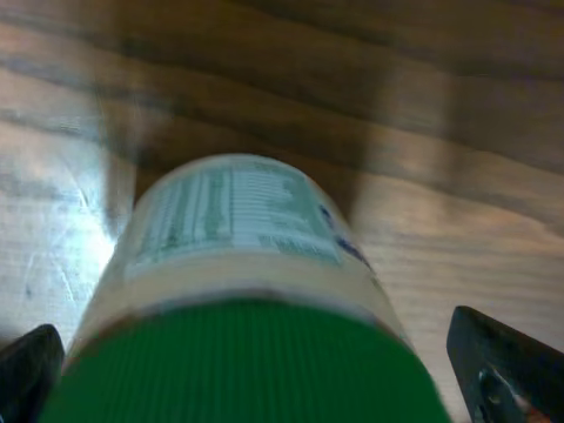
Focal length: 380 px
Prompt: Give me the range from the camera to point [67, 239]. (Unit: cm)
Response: 11.2

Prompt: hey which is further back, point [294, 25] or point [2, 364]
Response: point [294, 25]

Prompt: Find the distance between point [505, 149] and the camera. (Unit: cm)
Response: 11.6

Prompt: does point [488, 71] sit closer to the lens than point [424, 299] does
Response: yep

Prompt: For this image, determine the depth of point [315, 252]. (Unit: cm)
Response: 7.3

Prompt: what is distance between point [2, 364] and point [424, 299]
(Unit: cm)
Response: 12.6

